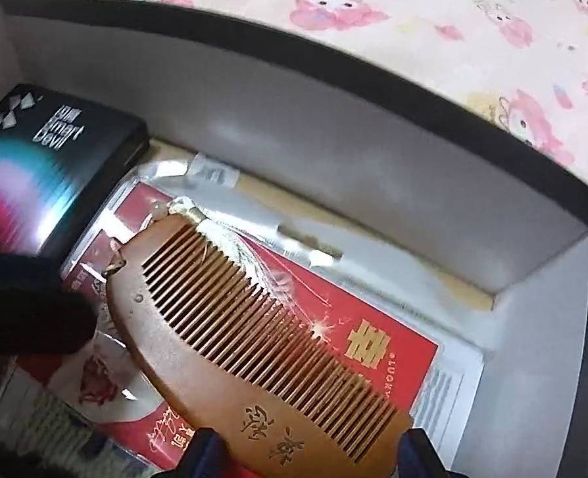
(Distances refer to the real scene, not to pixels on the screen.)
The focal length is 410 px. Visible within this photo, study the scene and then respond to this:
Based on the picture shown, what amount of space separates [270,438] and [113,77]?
0.194m

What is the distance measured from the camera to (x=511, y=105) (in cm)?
32.8

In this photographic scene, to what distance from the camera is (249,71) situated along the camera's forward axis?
16.7 centimetres

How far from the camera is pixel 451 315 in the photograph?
19.4 centimetres

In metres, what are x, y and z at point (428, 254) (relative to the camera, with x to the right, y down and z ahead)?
(0.072, 0.006, 0.211)

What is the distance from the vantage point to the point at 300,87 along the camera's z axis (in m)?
0.165

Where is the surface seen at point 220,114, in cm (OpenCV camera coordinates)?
(-3.6, -6.3, 19.3)

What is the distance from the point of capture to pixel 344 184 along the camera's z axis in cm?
19.9

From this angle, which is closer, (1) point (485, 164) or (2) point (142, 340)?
(2) point (142, 340)

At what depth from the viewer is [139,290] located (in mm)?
138

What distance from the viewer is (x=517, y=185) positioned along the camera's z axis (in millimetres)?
154

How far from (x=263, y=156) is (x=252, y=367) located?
115 millimetres

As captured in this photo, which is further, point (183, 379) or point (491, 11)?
point (491, 11)

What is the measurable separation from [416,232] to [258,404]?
4.83 inches

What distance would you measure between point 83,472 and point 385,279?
170mm

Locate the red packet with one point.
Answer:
(381, 342)

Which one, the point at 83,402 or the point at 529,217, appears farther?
the point at 529,217

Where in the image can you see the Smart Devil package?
[45,171]

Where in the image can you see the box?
(315, 47)

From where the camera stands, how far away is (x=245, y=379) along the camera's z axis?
0.127m

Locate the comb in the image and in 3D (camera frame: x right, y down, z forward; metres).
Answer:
[249,356], at (-0.015, 0.039, 0.133)
